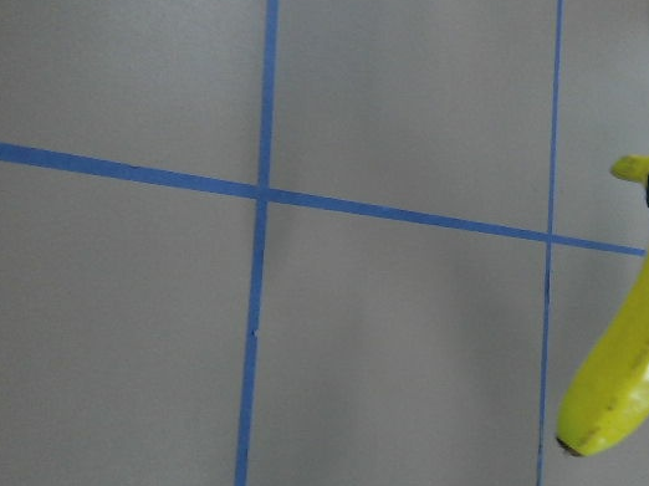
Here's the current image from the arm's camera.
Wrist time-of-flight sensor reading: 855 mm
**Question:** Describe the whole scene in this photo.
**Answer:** A plain greyish surface is divided by straight blue lines that cross to form a grid. A yellow object that looks like a banana is partly visible at the right edge. The rest of the surface is empty.

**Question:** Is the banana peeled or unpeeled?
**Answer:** Unpeeled.

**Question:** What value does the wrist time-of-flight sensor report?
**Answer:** The wrist time-of-flight sensor reports 855 mm.

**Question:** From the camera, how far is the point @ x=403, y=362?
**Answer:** approx. 20.3 in

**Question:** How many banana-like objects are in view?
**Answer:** There is one banana-like object in view.

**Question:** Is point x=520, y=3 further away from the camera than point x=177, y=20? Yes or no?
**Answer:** yes

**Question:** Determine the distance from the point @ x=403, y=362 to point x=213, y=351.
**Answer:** approx. 7.5 in

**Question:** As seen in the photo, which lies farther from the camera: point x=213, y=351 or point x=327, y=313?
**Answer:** point x=327, y=313

